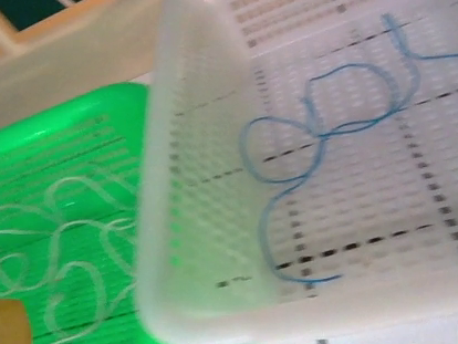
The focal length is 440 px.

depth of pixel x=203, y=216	277 millimetres
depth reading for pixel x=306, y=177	337 millimetres
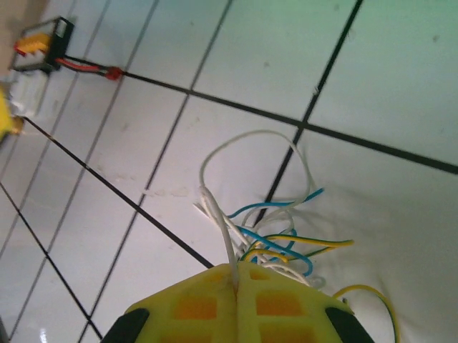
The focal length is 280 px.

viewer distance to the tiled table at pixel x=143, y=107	248 millimetres
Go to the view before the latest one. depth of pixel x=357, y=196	312 millimetres
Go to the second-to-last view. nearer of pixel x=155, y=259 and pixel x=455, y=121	Pixel x=155, y=259
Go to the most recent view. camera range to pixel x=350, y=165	141 millimetres
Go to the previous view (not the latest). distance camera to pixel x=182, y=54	346 millimetres
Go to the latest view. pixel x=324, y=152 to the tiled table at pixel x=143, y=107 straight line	166 millimetres
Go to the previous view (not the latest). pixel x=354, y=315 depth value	171 millimetres
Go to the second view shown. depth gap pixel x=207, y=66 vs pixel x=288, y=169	54 millimetres
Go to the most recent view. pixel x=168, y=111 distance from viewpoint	227 millimetres
